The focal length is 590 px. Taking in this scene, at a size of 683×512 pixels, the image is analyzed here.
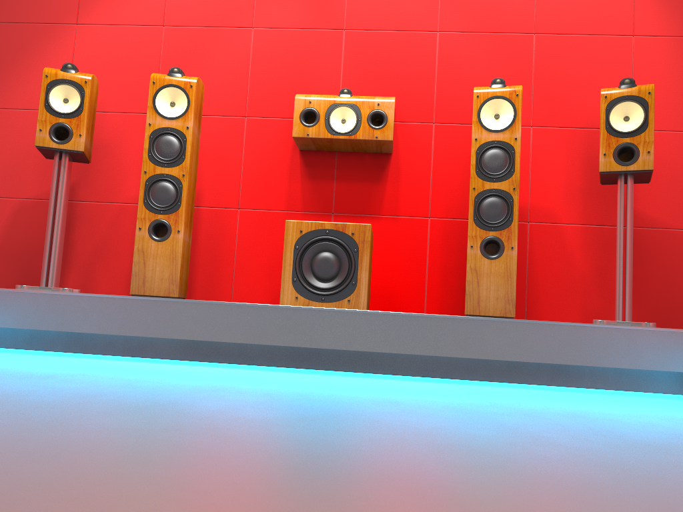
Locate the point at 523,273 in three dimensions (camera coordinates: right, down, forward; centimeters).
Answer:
(92, 9, 297)

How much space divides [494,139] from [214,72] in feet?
5.21

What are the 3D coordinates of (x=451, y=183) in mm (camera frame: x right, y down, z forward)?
(569, -373, 3048)

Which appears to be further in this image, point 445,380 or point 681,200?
point 681,200

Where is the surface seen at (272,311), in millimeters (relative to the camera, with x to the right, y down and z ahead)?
(-264, 210, 2258)

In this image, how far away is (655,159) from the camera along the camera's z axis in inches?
117

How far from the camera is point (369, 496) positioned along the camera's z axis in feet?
2.54

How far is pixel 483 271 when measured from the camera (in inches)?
97.5

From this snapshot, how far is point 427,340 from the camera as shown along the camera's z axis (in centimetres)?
220

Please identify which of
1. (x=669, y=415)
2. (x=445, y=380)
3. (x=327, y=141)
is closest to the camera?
(x=669, y=415)

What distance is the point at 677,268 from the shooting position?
2919mm

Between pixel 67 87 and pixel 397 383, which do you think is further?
pixel 67 87

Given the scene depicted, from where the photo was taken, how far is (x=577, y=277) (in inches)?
116

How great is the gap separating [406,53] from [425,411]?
220cm

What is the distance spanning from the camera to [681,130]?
2.98 metres

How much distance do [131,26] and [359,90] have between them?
1326mm

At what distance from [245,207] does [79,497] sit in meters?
2.49

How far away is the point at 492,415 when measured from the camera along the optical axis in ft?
4.98

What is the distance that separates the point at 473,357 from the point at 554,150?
1382 mm

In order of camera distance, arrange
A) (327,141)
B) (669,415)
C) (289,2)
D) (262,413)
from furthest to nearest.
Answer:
(289,2) → (327,141) → (669,415) → (262,413)

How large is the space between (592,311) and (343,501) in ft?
8.24

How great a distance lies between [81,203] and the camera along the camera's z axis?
10.5 ft

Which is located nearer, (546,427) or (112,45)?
(546,427)
